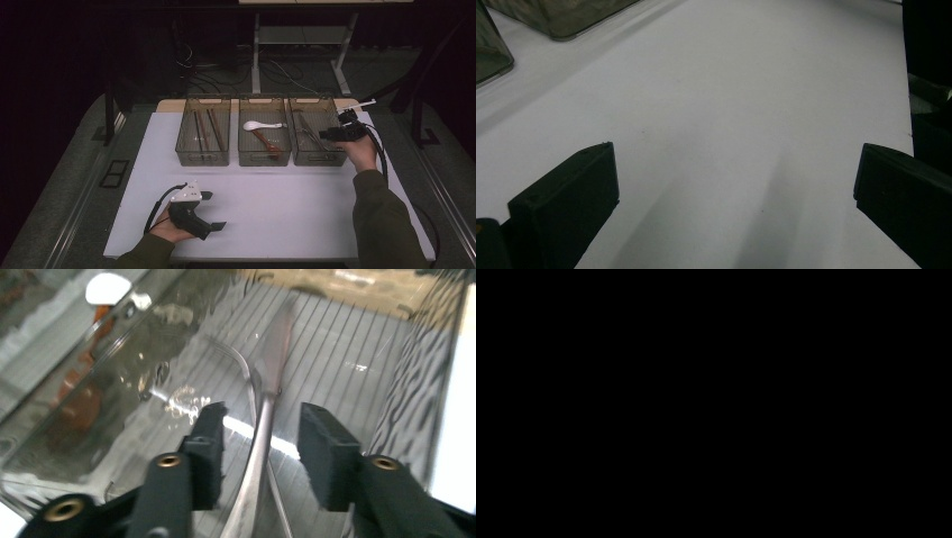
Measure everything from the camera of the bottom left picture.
- Identify the one closer to the camera: the spot at pixel 235,437 or the spot at pixel 217,355.
- The spot at pixel 235,437.
- distance from camera to the spot at pixel 372,401?
- Around 0.180 metres.
- closer one? the spot at pixel 35,312 / the spot at pixel 135,286
- The spot at pixel 135,286.
